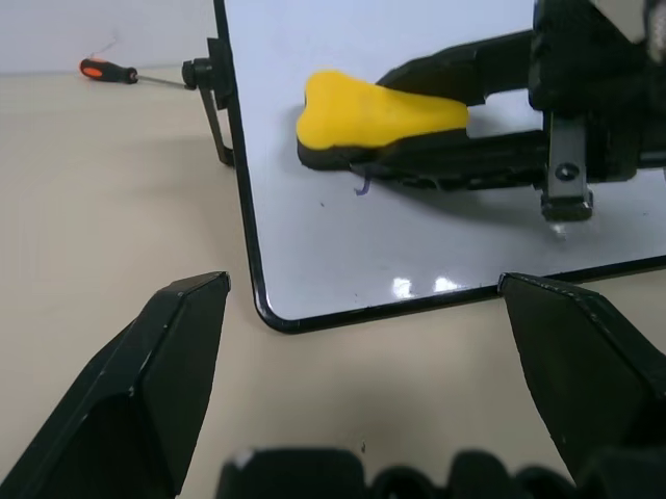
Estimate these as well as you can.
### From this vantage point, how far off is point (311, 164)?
185 mm

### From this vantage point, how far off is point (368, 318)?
177 mm

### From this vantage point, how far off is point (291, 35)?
208 mm

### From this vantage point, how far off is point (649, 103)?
117 mm

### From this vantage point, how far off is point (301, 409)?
148 mm

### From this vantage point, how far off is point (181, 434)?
71 mm

